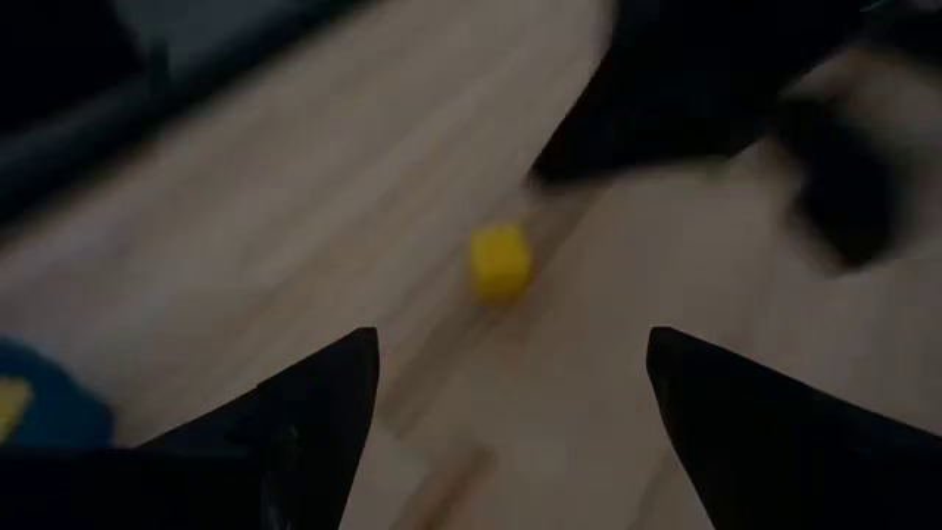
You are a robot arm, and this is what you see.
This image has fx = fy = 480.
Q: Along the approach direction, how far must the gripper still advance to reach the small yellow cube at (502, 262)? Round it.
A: Still 0.15 m.
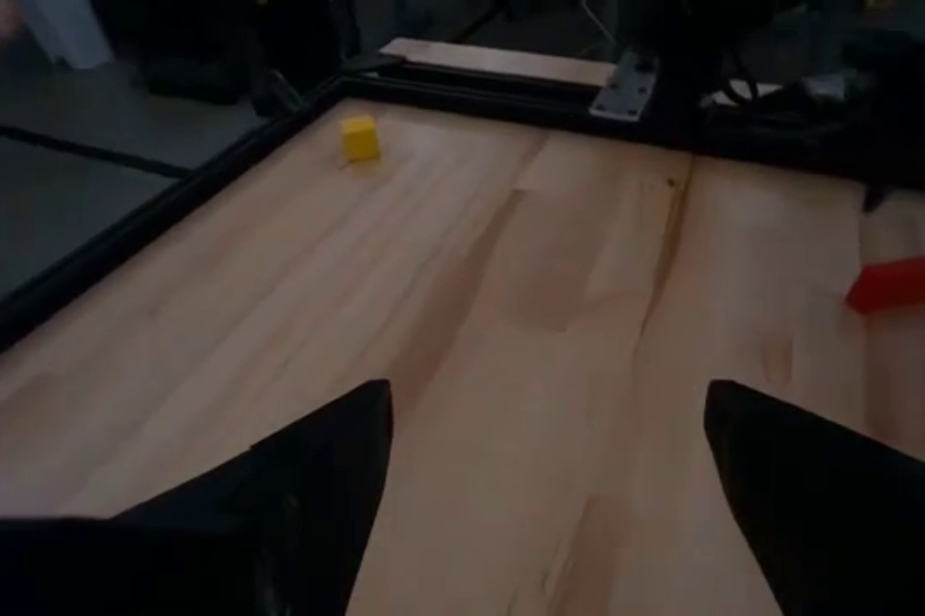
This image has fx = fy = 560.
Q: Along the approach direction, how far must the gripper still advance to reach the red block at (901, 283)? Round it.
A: Still 0.25 m.
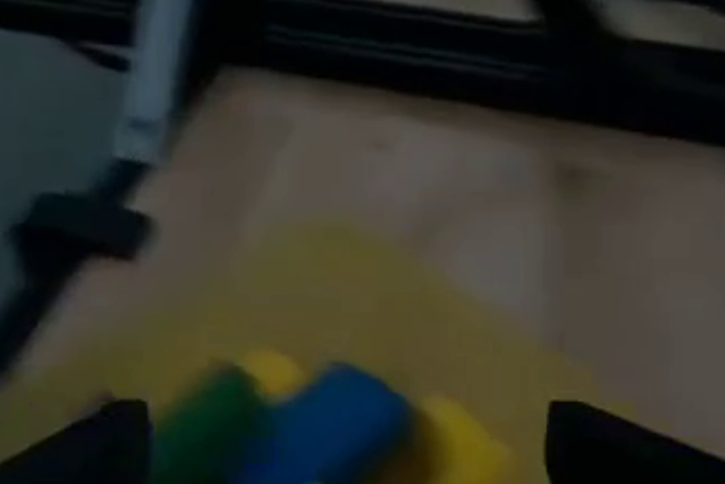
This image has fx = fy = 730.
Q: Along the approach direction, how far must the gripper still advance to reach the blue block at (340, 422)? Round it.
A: Still 0.10 m.
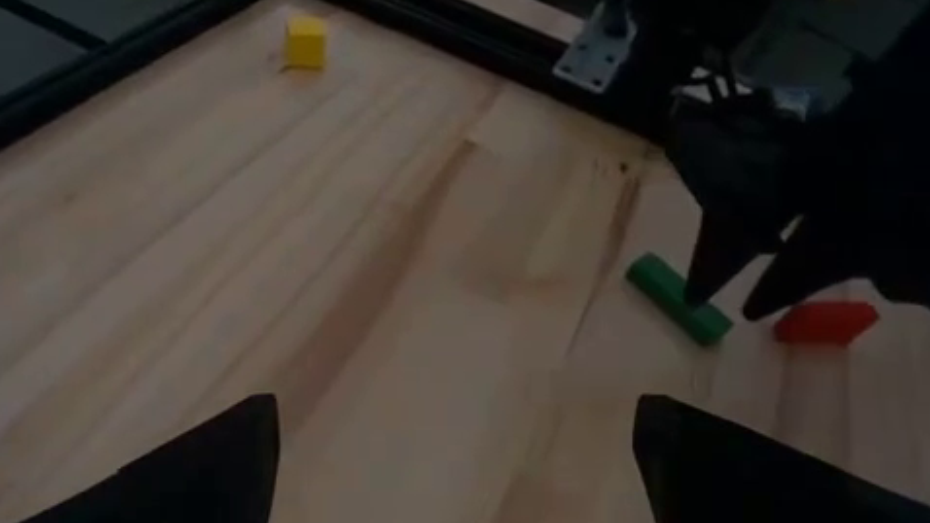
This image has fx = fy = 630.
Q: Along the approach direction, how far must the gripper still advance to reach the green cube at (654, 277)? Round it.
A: Still 0.33 m.
